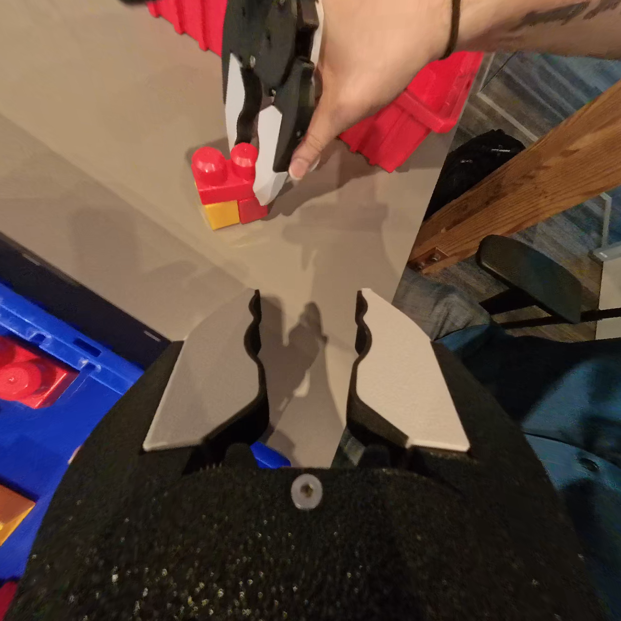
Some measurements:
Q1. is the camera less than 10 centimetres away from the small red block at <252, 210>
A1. No

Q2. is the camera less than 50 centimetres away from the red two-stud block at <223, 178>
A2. Yes

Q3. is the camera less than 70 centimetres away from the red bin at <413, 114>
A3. Yes

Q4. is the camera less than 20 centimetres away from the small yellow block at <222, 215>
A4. No

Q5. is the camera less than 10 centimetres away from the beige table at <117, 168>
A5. No

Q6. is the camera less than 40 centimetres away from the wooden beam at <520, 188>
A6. No

